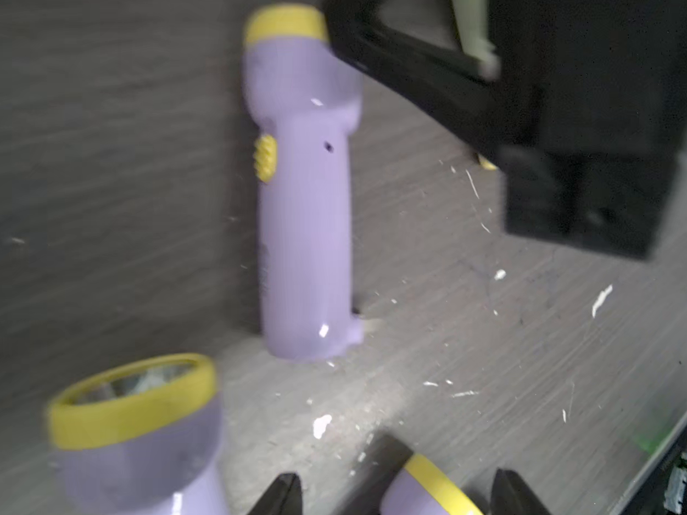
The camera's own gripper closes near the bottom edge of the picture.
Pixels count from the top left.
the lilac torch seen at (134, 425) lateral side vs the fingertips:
Left.
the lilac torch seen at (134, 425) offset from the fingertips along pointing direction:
0.6 in.
